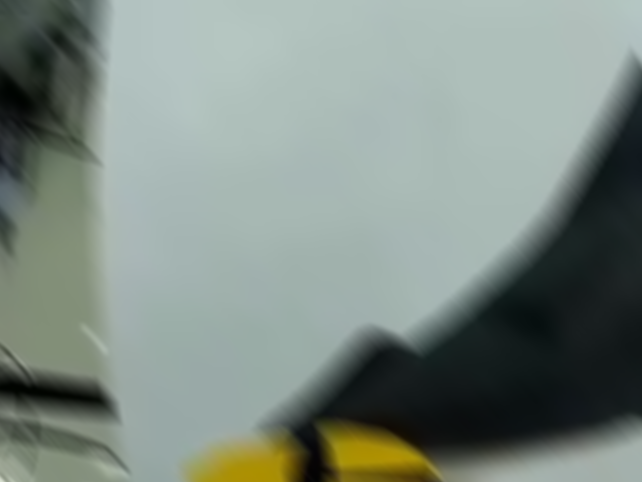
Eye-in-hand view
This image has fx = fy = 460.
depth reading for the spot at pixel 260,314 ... 20 centimeters
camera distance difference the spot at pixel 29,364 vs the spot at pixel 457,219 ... 112 centimeters
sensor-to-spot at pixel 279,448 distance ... 10 centimeters
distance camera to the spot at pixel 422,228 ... 19 centimeters
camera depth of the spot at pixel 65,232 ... 144 centimeters
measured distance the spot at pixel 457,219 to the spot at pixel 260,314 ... 9 centimeters
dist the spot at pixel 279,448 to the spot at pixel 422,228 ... 11 centimeters
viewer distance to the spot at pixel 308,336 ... 19 centimeters
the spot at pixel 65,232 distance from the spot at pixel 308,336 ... 154 centimeters
